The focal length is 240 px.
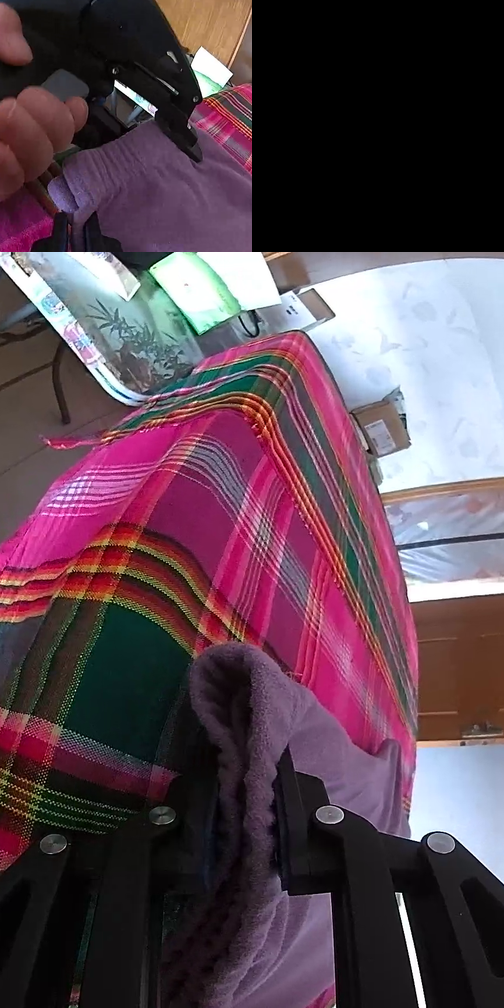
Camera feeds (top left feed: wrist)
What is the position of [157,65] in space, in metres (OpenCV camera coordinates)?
(0.018, -0.033, 0.125)

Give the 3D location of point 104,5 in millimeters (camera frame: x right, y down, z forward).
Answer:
(-7, -52, 93)

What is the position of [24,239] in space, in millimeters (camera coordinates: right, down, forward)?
(-57, 66, 118)

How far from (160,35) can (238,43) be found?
3.467 feet

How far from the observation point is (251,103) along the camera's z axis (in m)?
0.430

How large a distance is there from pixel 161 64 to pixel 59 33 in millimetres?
56

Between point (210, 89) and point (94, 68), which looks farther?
point (210, 89)

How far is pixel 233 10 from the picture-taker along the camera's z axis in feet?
3.067

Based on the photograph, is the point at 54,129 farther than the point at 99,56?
No

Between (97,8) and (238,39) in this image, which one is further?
(238,39)

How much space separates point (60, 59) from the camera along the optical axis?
99 millimetres

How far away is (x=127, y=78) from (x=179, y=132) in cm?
5.9

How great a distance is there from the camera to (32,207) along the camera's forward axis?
0.137 meters

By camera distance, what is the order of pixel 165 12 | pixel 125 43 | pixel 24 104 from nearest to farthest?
1. pixel 24 104
2. pixel 125 43
3. pixel 165 12

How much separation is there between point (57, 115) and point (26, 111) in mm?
12

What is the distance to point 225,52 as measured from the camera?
102.9cm

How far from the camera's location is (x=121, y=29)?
0.102m

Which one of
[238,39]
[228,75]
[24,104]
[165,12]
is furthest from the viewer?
[165,12]

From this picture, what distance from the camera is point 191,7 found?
1.100 meters

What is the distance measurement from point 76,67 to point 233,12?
1111 mm

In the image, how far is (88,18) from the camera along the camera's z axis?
0.095 metres

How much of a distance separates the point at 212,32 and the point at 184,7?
220mm

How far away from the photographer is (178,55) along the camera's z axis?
0.400ft
